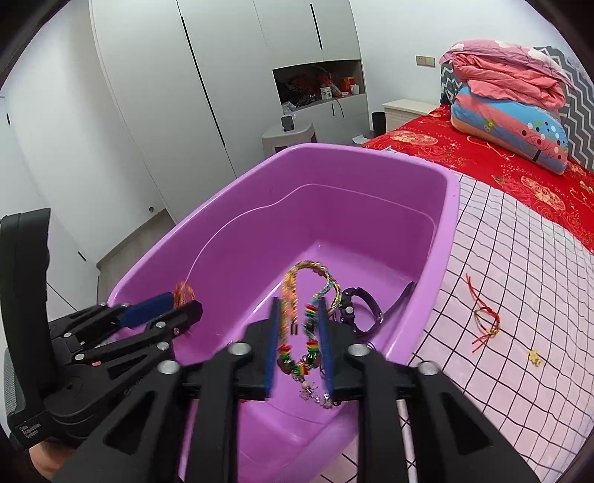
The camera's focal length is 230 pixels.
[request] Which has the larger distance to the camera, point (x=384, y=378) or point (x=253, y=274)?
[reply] point (x=253, y=274)
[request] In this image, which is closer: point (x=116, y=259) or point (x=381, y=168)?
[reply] point (x=381, y=168)
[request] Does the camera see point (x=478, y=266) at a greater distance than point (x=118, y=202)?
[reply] no
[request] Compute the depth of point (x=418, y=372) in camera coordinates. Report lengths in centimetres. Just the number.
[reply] 6.6
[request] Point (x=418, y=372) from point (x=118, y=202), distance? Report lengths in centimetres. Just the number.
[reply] 214.1
